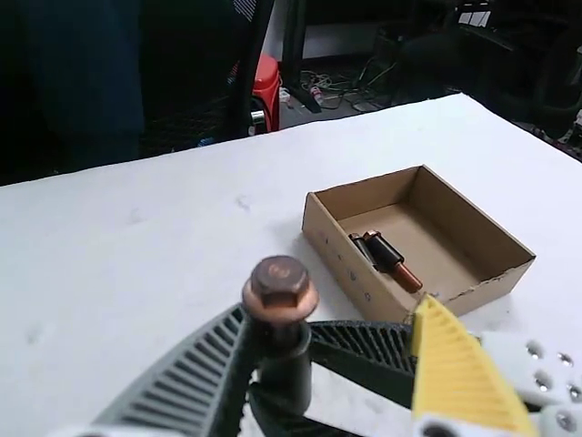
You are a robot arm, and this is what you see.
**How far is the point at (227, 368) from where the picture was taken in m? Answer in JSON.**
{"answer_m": 0.095}

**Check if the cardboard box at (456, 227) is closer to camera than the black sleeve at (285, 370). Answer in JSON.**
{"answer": false}

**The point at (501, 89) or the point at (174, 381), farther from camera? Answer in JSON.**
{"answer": "point at (501, 89)"}

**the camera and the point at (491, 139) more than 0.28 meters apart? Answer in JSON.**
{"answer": true}

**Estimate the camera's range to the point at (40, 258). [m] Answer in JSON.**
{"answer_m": 0.366}

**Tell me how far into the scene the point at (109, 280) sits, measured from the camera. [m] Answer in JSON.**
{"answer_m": 0.354}

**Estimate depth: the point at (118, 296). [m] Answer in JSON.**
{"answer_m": 0.343}

